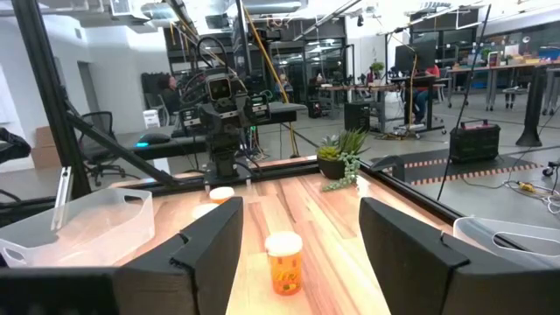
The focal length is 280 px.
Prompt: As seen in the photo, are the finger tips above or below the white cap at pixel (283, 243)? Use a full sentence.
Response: The finger tips appear above the white cap at pixel (283, 243) in the photo.

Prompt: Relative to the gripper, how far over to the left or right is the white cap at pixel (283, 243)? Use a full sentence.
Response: Laterally, the white cap at pixel (283, 243) lies away from the gripper tips by 0.5 centimeters to the left.

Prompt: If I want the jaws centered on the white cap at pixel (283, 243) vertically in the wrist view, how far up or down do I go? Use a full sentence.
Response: The up/down offset of the white cap at pixel (283, 243) from the tool axis, in the gripper frame, is 16.6 centimeters down.

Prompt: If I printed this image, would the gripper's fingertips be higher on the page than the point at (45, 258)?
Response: Yes.

